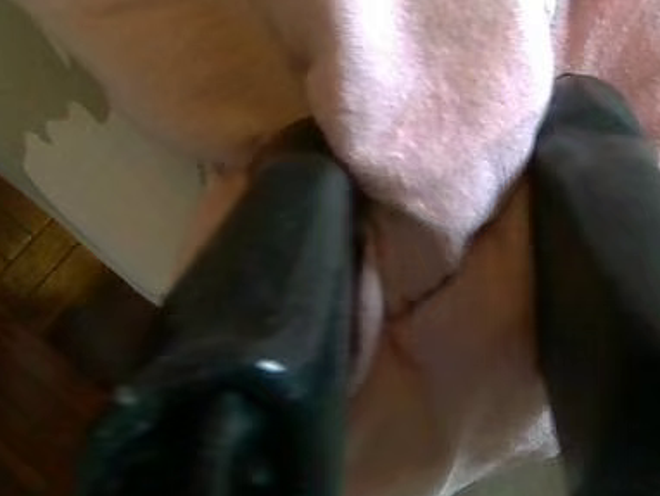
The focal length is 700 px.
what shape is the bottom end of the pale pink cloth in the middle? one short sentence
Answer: it narrows down to a rounded point.
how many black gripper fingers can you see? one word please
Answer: two
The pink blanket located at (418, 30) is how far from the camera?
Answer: 65 millimetres
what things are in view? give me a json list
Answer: ["black gripper fingers", "pale pink fabric", "brown wooden surface"]
